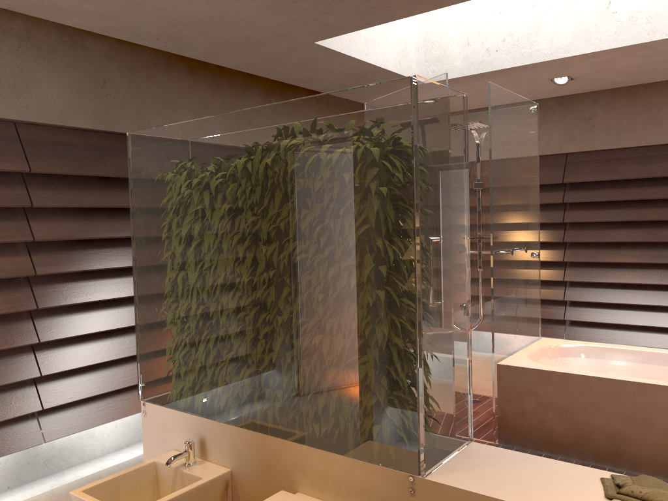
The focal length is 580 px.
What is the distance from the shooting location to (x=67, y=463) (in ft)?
11.6

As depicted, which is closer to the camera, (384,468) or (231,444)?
(384,468)

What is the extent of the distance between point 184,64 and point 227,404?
2.73 meters

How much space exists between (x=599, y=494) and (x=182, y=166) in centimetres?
184

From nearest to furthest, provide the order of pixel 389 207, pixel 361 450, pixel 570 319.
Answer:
pixel 389 207 < pixel 361 450 < pixel 570 319

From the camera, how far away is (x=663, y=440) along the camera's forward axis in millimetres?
3007

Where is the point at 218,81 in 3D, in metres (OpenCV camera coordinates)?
(-0.86, -1.27, 4.34)

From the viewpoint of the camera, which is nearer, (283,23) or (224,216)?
(224,216)

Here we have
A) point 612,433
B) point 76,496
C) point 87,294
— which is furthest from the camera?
point 87,294

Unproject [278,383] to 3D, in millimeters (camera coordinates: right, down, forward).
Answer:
(-201, 481, 2084)

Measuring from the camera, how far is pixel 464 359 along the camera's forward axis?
6.42ft

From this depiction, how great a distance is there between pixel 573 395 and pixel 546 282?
2.67m

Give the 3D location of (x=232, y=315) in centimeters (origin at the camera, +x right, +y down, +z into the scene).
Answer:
(-39, 25, 221)

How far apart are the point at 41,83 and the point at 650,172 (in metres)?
4.83

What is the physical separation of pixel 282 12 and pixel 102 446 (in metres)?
2.87

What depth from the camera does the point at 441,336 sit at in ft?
5.97

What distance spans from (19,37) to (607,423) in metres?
3.87

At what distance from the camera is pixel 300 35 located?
3431 millimetres

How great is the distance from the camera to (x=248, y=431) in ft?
7.19

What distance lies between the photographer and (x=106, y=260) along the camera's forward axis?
11.7 ft

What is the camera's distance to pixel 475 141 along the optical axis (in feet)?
14.6

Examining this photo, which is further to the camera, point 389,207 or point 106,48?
point 106,48

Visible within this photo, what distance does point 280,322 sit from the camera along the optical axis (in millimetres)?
2061
